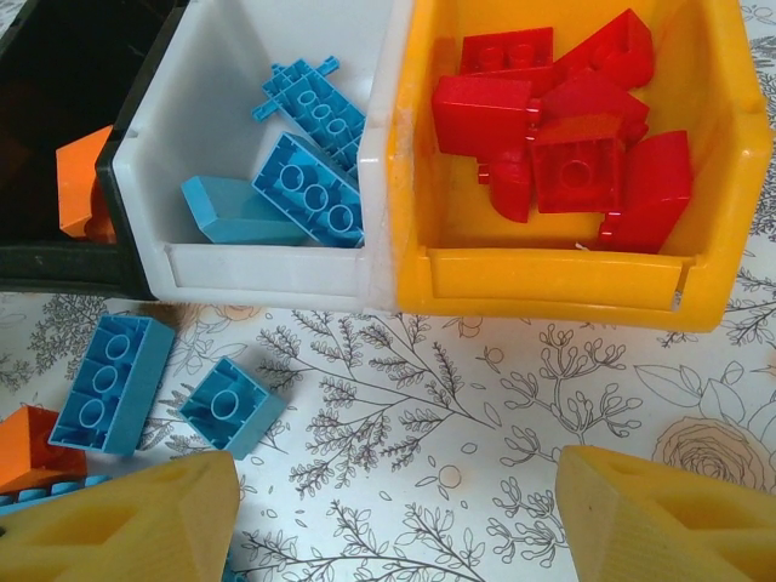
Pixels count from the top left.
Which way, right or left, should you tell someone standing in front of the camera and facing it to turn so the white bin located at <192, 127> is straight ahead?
right
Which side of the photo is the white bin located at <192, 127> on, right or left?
left
